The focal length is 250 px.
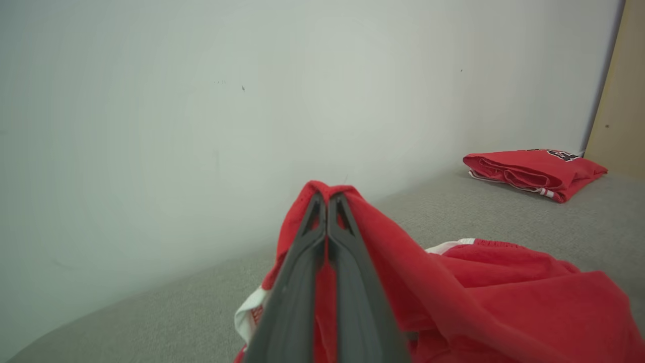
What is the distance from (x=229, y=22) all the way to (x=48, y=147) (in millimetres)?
348

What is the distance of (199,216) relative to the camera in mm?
479

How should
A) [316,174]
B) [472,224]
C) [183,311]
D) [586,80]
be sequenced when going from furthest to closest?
[586,80] → [316,174] → [472,224] → [183,311]

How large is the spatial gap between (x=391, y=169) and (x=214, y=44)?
0.476m

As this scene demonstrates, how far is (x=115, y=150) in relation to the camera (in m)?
0.397

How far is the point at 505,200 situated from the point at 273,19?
1.658ft

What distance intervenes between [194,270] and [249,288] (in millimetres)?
268

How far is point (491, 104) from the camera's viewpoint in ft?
2.324

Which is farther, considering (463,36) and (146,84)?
(463,36)

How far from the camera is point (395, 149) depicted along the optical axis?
0.626m

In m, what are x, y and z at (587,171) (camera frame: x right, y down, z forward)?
(0.492, -0.004, 0.424)

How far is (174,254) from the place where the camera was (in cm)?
48.0

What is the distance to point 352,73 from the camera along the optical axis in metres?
0.522

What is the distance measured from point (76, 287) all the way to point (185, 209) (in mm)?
237

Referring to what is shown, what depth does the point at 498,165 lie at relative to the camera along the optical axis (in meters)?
0.437

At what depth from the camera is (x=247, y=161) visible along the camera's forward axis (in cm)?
48.8

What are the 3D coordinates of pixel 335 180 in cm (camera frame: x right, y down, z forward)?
(3.7, 1.7, 57.6)

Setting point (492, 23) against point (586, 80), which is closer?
point (492, 23)

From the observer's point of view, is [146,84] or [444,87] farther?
[444,87]

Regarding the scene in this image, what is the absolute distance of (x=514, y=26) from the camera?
0.652 m

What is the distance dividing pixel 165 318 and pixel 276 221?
286 mm

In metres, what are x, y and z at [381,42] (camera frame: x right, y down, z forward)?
(0.133, -0.285, 0.527)

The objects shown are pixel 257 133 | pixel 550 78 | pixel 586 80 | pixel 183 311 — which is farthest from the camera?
pixel 586 80
